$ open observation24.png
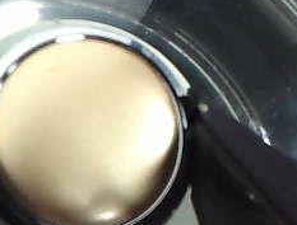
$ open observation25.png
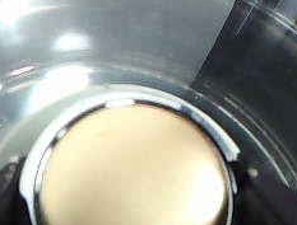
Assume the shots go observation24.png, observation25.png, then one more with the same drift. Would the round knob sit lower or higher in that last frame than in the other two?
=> Lower
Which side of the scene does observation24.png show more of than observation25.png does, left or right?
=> Right
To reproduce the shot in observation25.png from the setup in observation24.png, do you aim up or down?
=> Up
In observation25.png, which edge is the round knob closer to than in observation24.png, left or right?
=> Right
